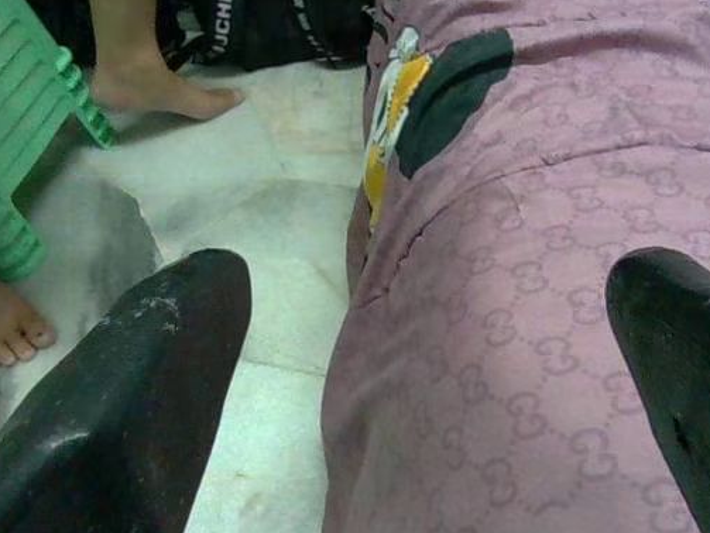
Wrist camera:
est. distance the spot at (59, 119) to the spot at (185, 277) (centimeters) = 90.7
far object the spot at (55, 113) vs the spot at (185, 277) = spot at (55, 113)
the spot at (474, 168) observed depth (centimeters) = 27.8
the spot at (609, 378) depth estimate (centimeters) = 18.2
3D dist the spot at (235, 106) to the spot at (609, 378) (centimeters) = 91.6
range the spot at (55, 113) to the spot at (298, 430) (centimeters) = 59.0
